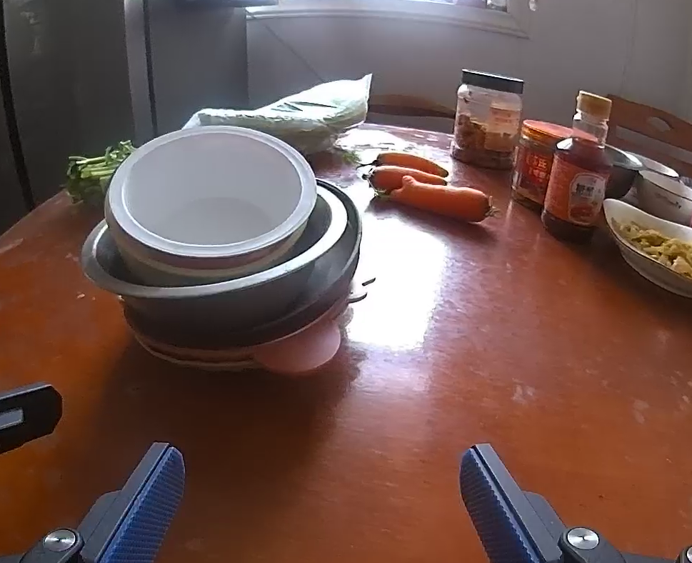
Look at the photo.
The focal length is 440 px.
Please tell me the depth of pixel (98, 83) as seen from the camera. 851 millimetres
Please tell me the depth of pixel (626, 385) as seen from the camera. 240 millimetres
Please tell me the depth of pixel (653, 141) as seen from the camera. 1058 millimetres
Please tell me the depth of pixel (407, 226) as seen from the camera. 412 millimetres
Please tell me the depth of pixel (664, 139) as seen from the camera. 1037 millimetres
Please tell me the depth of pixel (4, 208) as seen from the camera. 1133 millimetres
